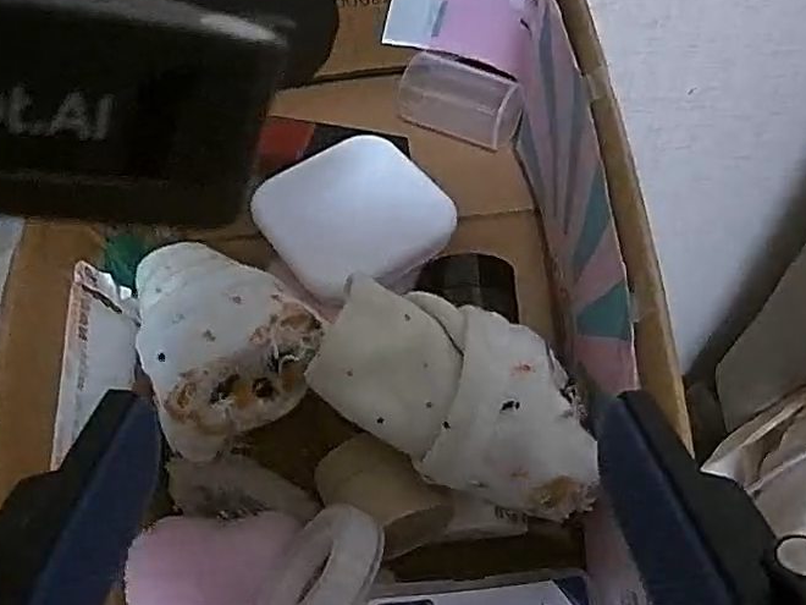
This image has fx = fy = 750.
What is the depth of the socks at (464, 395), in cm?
18.1
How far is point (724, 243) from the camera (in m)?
0.47
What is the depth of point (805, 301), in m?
0.42
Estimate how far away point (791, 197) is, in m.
0.43
